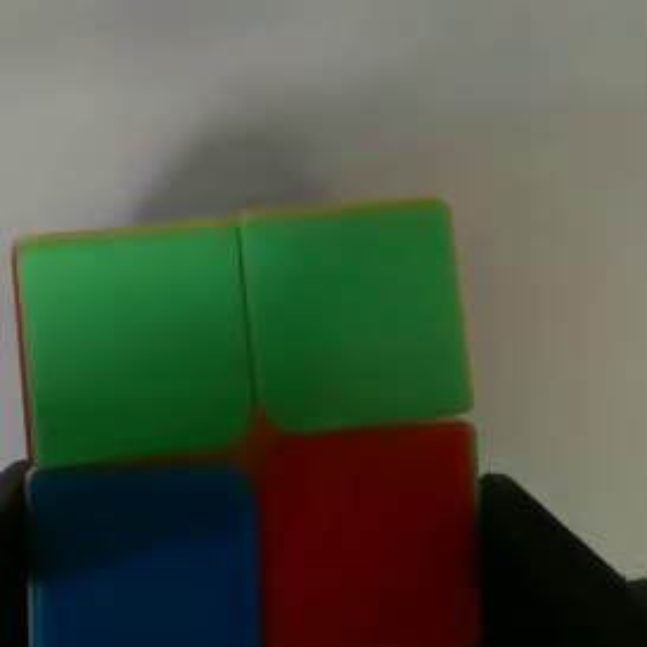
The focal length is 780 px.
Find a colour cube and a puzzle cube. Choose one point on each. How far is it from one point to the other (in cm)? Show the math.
Colour cube: at (252, 482), depth ≈ 9.5 cm
Puzzle cube: at (141, 534), depth ≈ 9.3 cm
Gap across the image ≈ 1.5 cm
Depth gap = 9.5 − 9.3 = 0.2 cm
Total distance = √(gap across the image² + depth gap²) = √(1.5² + 0.2²) = 1.5 cm
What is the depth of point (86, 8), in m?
0.16
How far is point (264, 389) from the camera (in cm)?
9.8
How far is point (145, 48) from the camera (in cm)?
15.9
